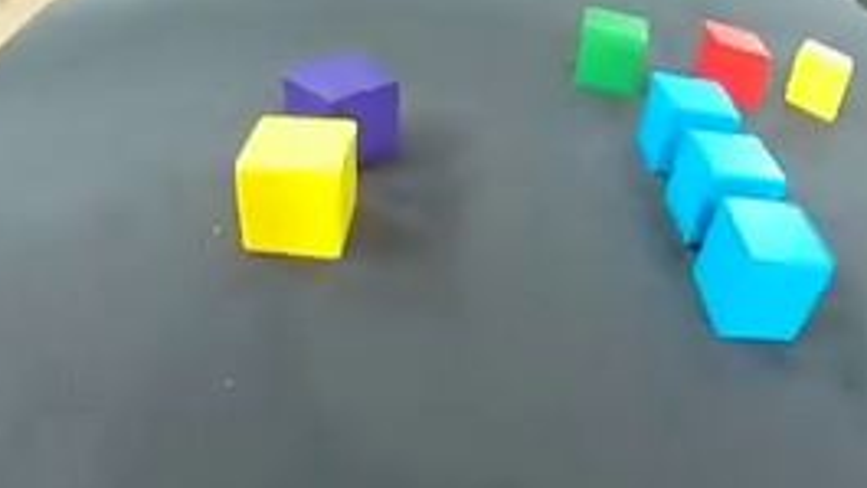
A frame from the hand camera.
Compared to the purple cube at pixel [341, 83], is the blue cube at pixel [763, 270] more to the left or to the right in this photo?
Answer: right
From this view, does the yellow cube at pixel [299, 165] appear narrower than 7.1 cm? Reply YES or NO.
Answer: YES
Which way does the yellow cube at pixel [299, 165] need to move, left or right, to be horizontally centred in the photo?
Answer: right
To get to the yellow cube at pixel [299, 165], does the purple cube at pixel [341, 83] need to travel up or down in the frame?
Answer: down
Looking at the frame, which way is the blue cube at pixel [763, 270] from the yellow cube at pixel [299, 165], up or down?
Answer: down
